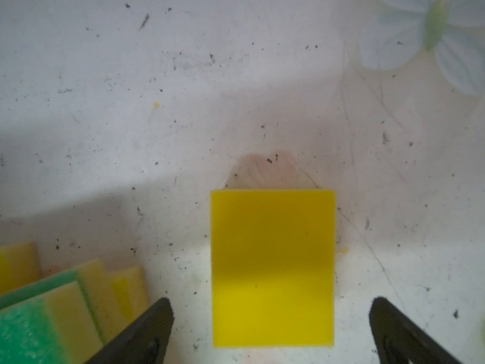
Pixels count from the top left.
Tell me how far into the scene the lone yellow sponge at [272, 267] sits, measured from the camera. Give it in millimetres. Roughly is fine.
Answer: 114 millimeters
